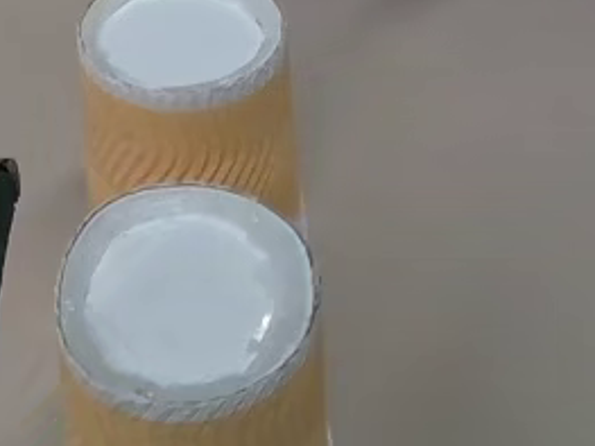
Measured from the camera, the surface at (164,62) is 223 mm away.
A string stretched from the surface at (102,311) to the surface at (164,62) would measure 73 mm.
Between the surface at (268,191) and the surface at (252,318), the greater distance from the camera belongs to the surface at (268,191).
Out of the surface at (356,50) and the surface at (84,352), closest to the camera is the surface at (84,352).
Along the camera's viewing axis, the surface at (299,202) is 283 mm out.
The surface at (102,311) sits 180 mm from the camera.
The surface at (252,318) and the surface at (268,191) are 80 mm apart.
